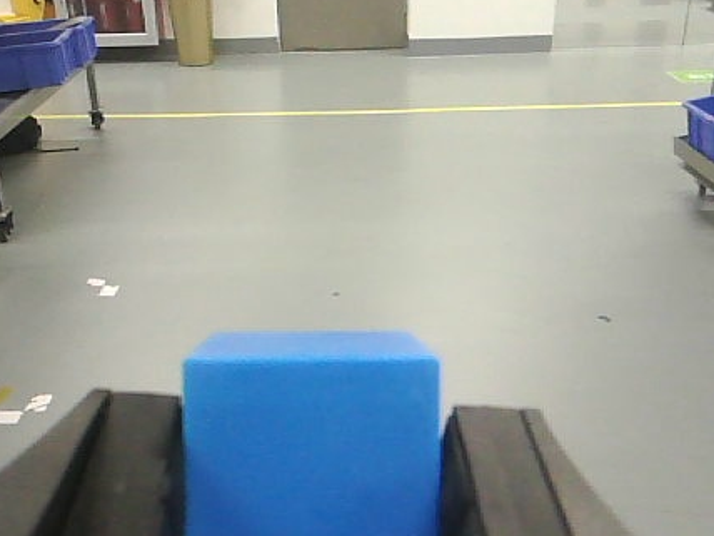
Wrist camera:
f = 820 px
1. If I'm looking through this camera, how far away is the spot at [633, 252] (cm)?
259.3 centimetres.
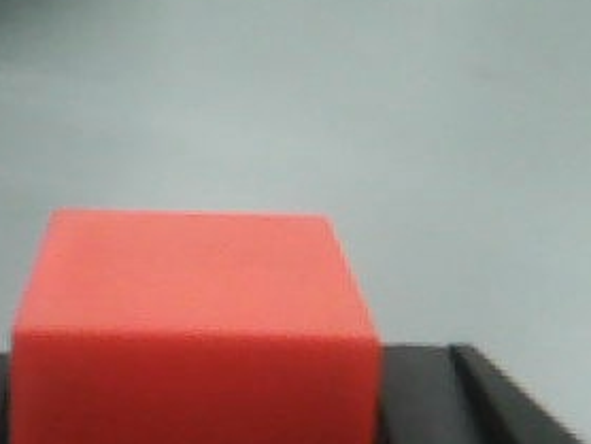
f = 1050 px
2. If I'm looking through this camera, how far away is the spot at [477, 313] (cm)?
167.5 centimetres.
